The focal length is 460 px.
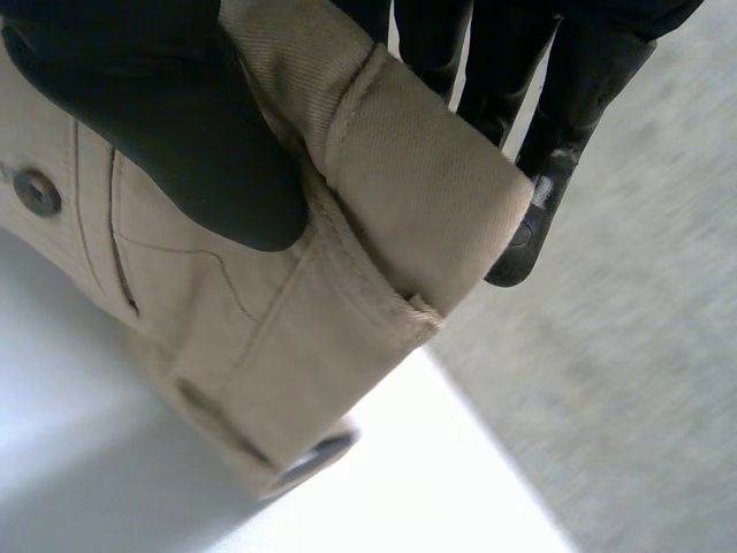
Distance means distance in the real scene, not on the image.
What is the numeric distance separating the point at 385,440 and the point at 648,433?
0.346m

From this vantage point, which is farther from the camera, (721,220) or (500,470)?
(500,470)

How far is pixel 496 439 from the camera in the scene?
0.648 m

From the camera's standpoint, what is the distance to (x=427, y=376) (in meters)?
0.634

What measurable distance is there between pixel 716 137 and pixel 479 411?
45.2cm

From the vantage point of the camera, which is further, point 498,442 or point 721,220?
point 498,442

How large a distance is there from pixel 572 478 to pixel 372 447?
319 millimetres

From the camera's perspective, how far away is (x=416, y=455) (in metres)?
0.516

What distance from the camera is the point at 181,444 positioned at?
1.201 feet

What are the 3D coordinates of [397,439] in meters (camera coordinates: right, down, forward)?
(0.038, 0.188, 0.512)

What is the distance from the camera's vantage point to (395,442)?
508 mm

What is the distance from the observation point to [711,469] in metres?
0.547

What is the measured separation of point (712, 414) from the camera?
541mm

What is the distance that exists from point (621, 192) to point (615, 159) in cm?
4.2

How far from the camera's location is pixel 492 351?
0.643 m

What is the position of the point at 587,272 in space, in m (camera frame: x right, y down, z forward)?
(0.289, 0.000, 0.585)
